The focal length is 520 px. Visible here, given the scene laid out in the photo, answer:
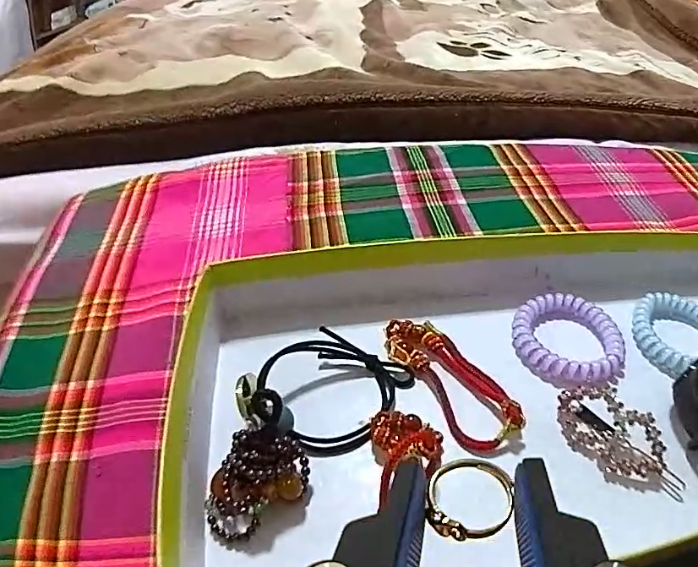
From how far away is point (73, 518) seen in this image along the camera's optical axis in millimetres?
169

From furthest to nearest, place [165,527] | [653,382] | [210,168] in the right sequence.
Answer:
1. [210,168]
2. [653,382]
3. [165,527]

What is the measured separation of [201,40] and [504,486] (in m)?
0.929

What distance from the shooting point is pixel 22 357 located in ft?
0.765

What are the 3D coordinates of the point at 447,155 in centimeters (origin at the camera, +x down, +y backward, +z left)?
(-9.2, -35.9, -6.7)

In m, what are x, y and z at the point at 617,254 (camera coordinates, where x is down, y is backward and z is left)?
(-0.017, -0.236, -0.133)

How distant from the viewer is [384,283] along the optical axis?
237 millimetres

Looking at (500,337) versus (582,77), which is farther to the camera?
(582,77)

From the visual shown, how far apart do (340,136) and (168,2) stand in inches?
52.14

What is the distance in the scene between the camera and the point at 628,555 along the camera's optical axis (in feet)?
0.375

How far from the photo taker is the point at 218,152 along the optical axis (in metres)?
0.483

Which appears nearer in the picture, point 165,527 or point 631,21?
point 165,527

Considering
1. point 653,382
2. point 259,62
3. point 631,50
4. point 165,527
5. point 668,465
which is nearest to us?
point 165,527

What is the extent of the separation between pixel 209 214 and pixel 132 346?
109 mm

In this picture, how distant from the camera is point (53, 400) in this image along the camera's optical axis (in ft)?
0.697

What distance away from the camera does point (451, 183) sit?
33.0cm

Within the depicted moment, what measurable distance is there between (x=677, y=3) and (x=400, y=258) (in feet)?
4.605

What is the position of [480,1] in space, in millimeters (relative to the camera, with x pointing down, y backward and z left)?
(-745, -1184, -298)

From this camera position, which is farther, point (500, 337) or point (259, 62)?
point (259, 62)

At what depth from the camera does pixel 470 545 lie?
0.500 feet

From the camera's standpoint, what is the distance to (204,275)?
224 mm

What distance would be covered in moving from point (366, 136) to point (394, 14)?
0.697 m

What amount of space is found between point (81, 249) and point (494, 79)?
1.825 ft
